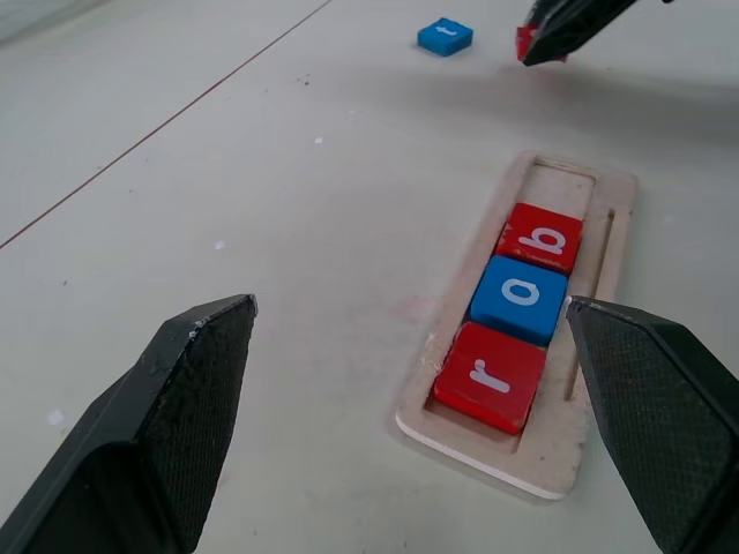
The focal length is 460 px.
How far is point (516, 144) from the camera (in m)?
0.260
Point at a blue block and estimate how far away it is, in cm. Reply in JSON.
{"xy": [520, 297], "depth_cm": 17.8}
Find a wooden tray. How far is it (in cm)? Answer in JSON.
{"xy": [537, 461], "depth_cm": 14.4}
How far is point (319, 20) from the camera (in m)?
0.391
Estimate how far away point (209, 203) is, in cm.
24.0
